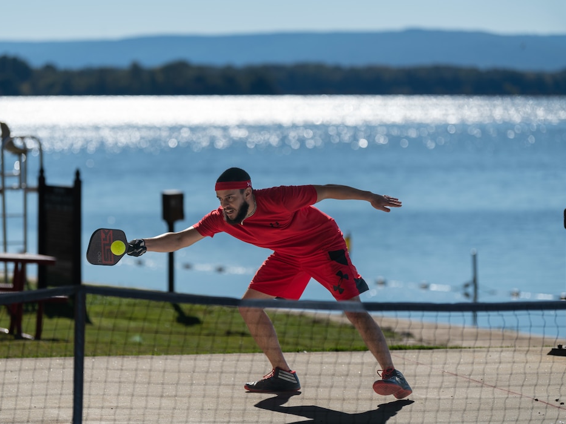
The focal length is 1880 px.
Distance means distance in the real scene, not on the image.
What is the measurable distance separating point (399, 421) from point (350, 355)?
14.5ft

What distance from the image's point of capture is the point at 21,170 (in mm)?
29195

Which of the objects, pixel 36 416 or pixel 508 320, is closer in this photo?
pixel 36 416

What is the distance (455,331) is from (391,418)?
1276 cm

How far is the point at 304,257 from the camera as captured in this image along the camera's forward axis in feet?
40.3

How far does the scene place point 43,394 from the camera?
12.8 meters

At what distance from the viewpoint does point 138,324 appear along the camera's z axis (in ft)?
73.4

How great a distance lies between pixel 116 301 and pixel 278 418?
14.5 m

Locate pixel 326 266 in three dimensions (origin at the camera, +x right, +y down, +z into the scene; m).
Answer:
(0.28, 0.35, 12.10)

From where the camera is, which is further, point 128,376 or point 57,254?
point 57,254

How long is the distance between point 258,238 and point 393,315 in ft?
56.9

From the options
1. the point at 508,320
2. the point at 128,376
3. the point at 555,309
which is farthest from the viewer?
the point at 508,320

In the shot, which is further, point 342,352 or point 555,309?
point 342,352

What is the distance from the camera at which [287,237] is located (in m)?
12.2

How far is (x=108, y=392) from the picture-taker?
505 inches

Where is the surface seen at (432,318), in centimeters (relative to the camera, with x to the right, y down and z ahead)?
(234, 167, 2956)

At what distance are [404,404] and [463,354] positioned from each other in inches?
144

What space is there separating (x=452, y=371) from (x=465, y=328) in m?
11.1

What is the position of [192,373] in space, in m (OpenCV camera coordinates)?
(-0.68, 1.21, 14.09)

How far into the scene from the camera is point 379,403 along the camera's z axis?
39.8 ft

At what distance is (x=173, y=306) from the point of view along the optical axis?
25.3 m

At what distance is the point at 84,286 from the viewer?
9.21 meters

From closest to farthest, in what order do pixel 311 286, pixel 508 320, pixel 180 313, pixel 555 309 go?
pixel 555 309, pixel 180 313, pixel 508 320, pixel 311 286
